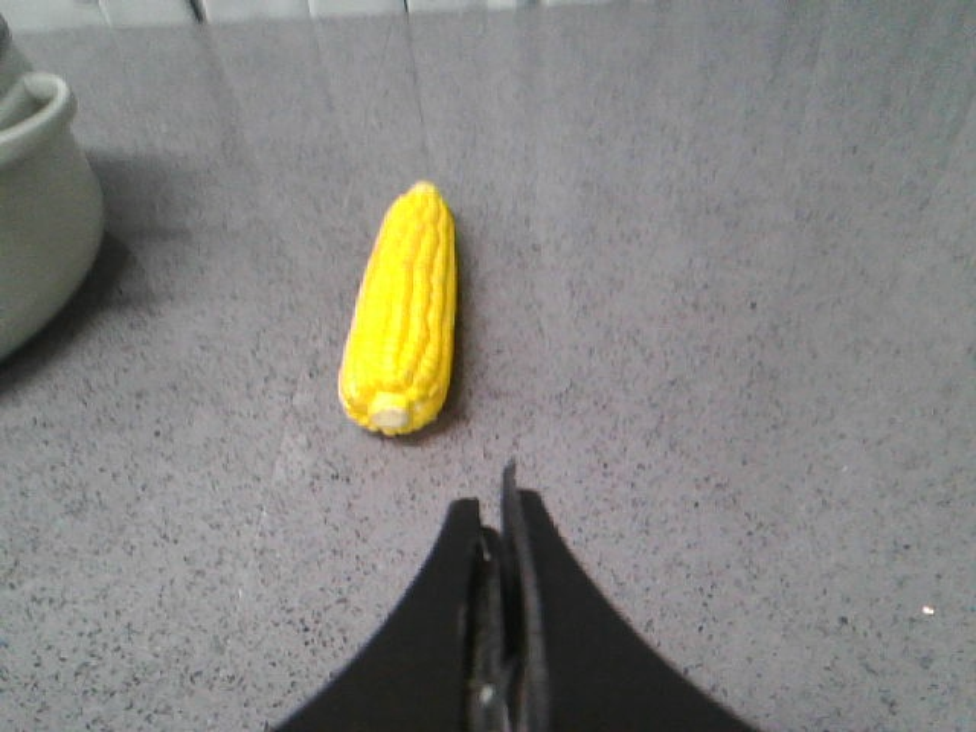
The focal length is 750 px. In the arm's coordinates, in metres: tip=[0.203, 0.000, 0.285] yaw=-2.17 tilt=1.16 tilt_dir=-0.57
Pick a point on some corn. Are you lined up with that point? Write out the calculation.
Corn: at (394, 374)
Going straight down, the gripper lands: below the image
Error right in the image ≈ -0.053 m
Error up in the image ≈ 0.165 m
Image right, in the arm's axes = (cos(yaw), sin(yaw)) = (cos(-2.17), sin(-2.17)) = (-0.564, -0.826)
Image up, in the arm's axes = (-sin(yaw), cos(yaw)) = (0.826, -0.564)
Move = error right × image right + error up × image up = -0.053 × (-0.564, -0.826) + 0.165 × (0.826, -0.564) = (0.166, -0.049) m
Goal = tip + move = (0.203, 0.000) + (0.166, -0.049) = (0.369, -0.049) m
Distance to move = √(0.166² + (-0.049)²) = 0.173 m
Lined up (within 0.02 m)? 0.173 ≥ 0.02, so no
